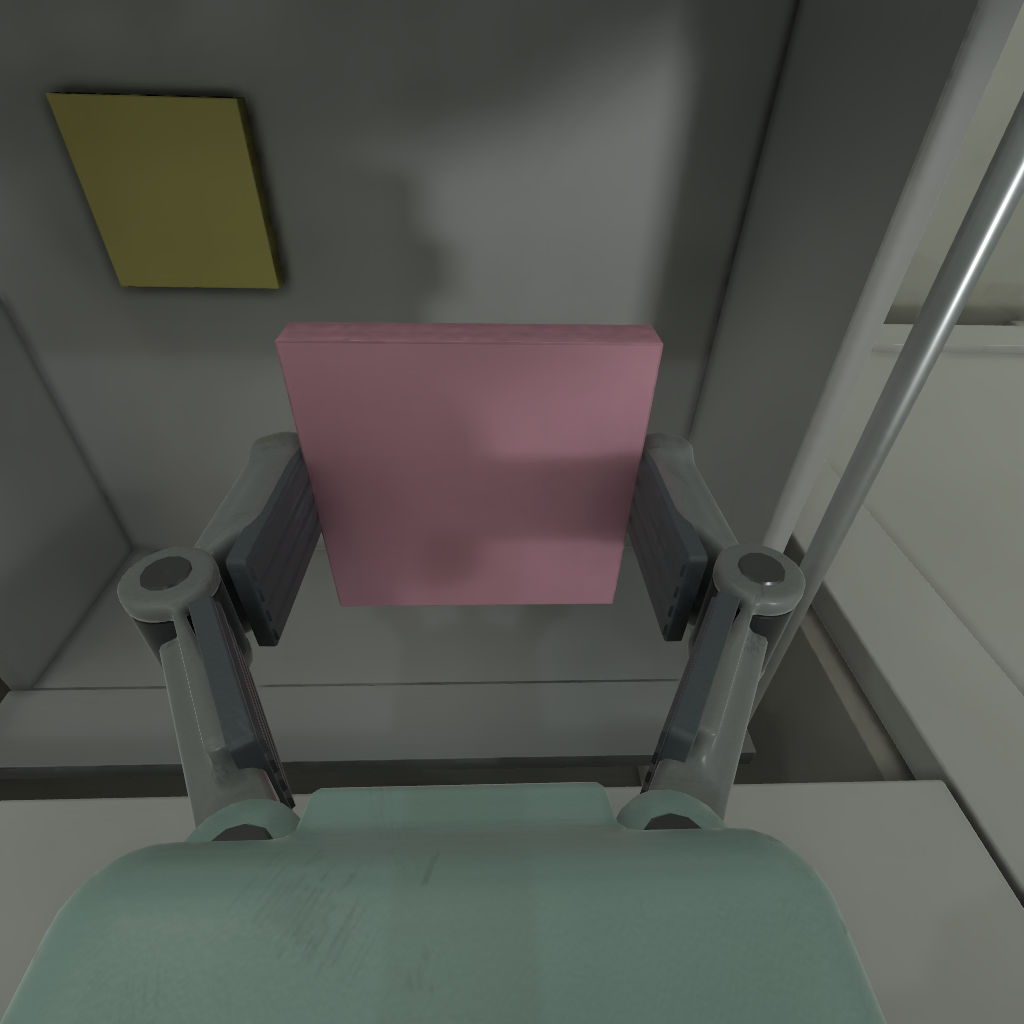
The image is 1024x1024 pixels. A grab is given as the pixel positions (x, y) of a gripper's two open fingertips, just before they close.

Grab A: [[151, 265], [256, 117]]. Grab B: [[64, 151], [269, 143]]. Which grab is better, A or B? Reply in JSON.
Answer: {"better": "B", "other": "too_narrow"}

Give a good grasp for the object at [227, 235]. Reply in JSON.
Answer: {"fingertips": [[81, 196], [281, 198]]}

